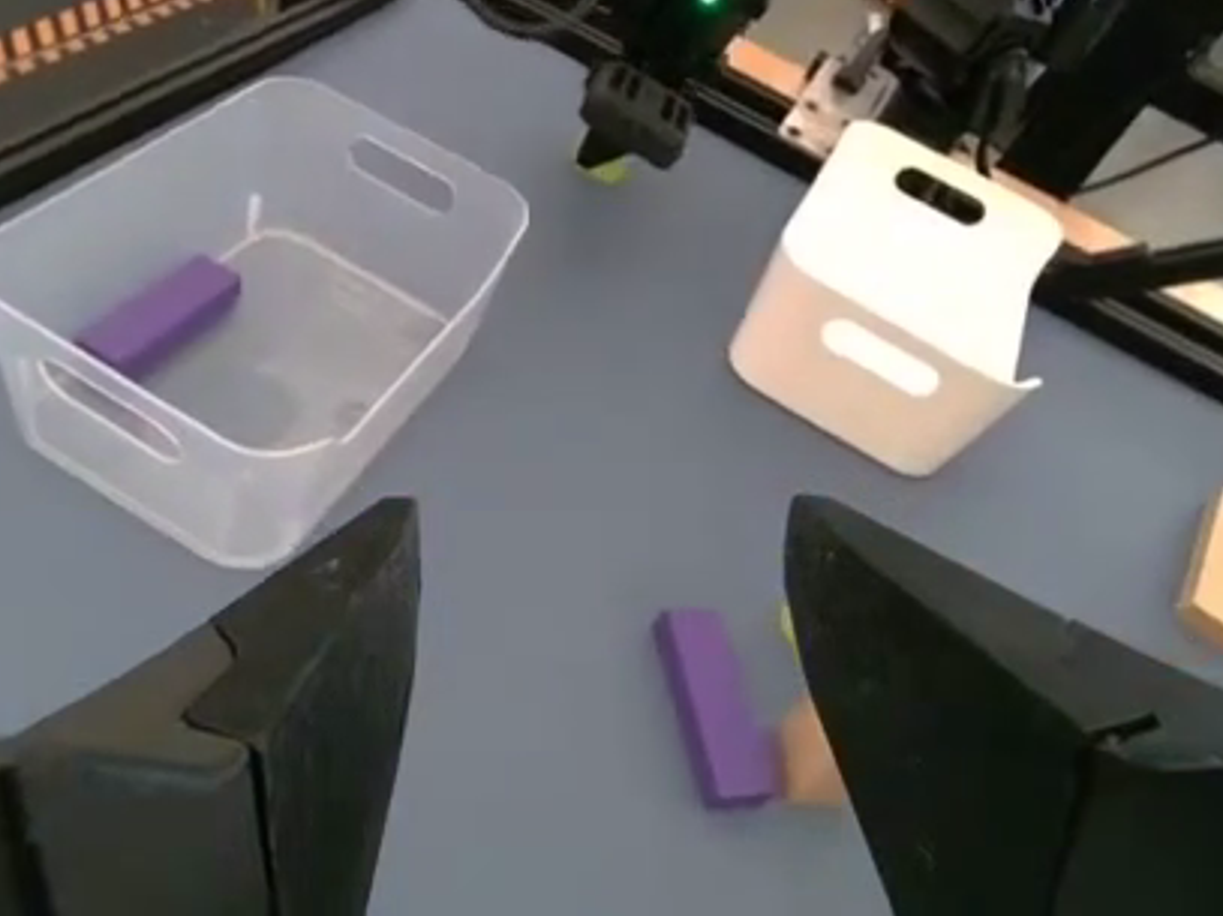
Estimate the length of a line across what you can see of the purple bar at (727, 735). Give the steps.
True size ≈ 7.4 cm
Edge pixels: (690, 610), (748, 805)
Size in the image = √((748 - 690)² + (805 - 610)²) = 203 px
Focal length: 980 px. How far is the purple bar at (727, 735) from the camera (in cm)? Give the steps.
Depth = focal length · true size / size in the image = 980 · 7.4 / 203 = 35.7 cm
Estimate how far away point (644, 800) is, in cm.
34.1
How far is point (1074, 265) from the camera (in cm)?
63.9
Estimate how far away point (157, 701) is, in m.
0.06
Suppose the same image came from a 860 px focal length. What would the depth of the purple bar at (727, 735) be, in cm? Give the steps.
Depth = focal length · true size / size in the image = 860 · 7.4 / 203 = 31.3 cm
